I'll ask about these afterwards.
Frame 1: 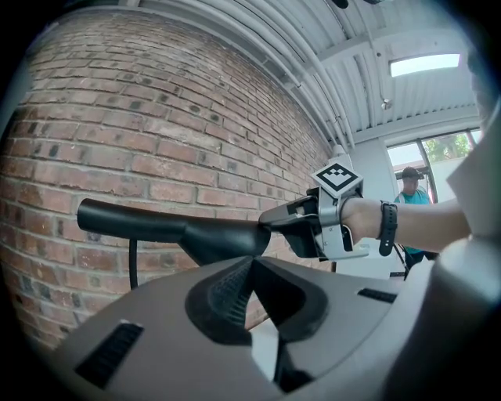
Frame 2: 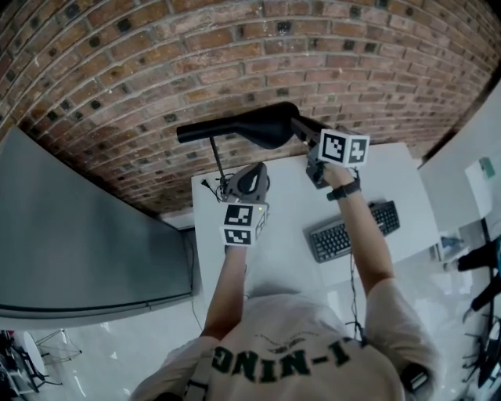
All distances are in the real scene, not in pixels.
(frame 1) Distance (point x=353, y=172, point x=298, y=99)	153.2 centimetres
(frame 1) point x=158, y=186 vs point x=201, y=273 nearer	Point x=201, y=273
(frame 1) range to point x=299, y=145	84.9 centimetres
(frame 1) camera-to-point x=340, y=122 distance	133.2 centimetres
